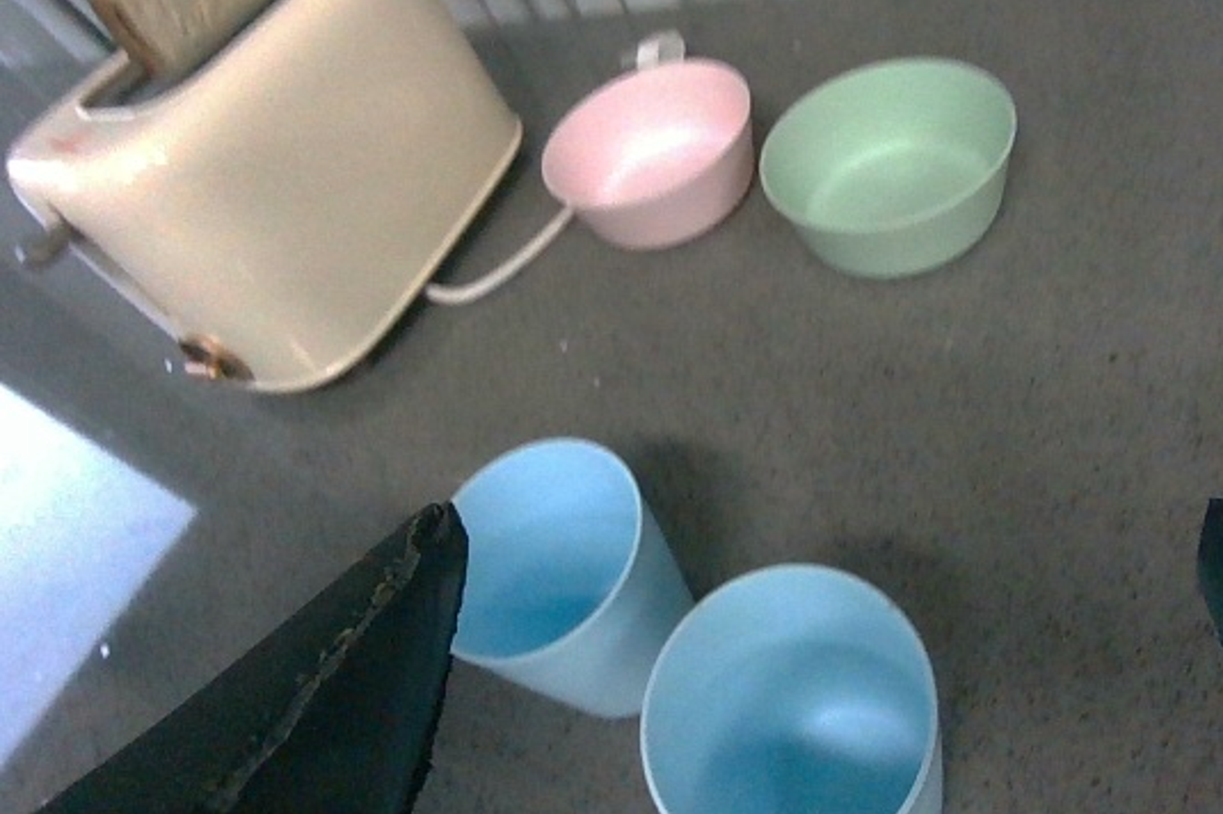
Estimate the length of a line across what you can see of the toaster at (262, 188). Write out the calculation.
Real size ~ 22.3 cm
Edges: (119, 291), (467, 43)
Apparent size = sqrt((467 - 119)**2 + (291 - 43)**2) = 427 px
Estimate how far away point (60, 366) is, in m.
0.607
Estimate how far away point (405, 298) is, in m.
0.493
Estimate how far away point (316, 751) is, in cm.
7.1
